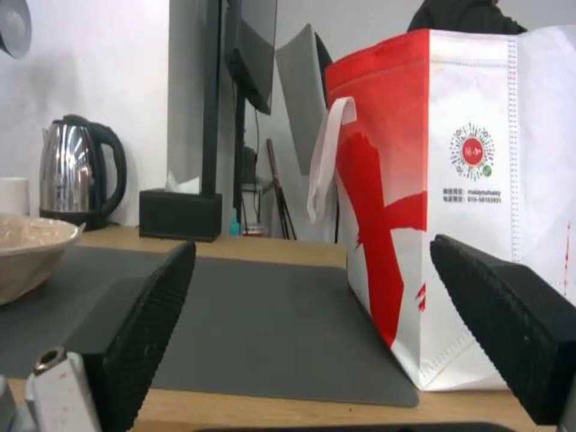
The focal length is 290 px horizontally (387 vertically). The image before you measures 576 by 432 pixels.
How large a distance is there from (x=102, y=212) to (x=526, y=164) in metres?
0.939

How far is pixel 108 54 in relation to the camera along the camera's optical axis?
0.852 m

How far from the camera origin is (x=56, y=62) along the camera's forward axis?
33.69 inches

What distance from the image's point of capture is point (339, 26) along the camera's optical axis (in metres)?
2.948

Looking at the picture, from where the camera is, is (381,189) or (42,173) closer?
(381,189)

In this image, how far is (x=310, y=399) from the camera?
11.26 inches

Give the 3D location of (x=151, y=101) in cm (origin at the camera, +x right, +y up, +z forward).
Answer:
(-41.8, 26.7, 86.8)

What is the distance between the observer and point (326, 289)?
55.5 cm

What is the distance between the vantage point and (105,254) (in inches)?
24.73

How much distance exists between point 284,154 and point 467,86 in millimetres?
2854

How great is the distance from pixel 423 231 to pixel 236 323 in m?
0.259

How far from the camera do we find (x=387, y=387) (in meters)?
0.307

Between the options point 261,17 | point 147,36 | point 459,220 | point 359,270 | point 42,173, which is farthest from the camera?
point 261,17

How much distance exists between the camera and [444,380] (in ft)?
0.997

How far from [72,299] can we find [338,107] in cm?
43.5

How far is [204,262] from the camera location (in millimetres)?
649

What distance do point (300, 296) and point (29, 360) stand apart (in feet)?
1.188

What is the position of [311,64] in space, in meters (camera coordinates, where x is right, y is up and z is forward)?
(0.115, 0.668, 1.662)

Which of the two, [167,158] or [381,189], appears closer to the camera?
[381,189]

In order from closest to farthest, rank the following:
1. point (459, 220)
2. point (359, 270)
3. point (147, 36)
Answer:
point (459, 220)
point (359, 270)
point (147, 36)

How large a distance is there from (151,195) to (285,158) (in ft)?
7.876

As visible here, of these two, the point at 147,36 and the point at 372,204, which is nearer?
the point at 372,204

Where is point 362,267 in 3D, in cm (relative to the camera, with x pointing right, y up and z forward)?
(9.2, -4.5, 38.2)
